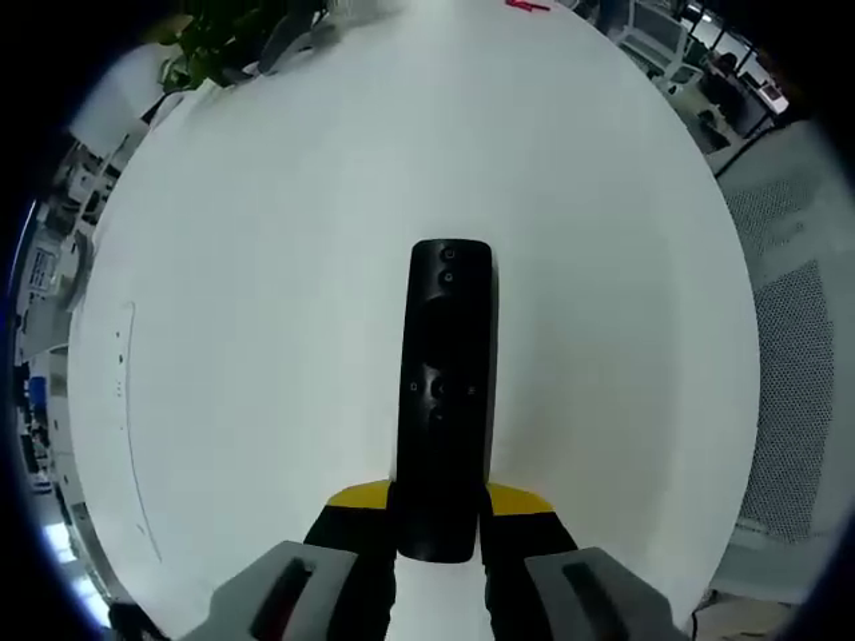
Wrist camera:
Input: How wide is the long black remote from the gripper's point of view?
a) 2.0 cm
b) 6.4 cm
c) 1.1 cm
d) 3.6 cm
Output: d
